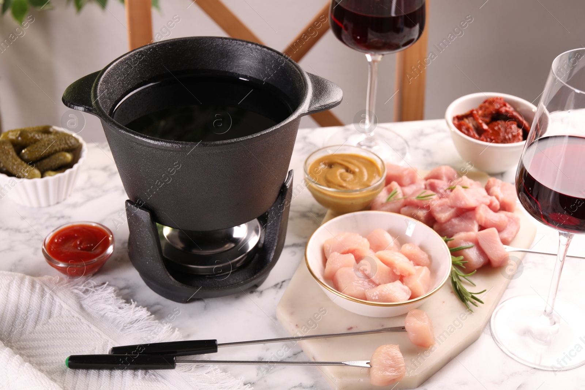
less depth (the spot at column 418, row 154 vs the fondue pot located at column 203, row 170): The fondue pot located at column 203, row 170
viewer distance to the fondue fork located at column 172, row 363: 0.605 m
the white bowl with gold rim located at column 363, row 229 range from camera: 0.702 m
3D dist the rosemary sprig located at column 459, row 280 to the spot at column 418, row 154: 0.200 m
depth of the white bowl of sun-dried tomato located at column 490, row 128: 0.784 m
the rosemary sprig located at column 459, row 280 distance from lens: 0.668 m
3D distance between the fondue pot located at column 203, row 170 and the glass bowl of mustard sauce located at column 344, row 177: 0.207 m
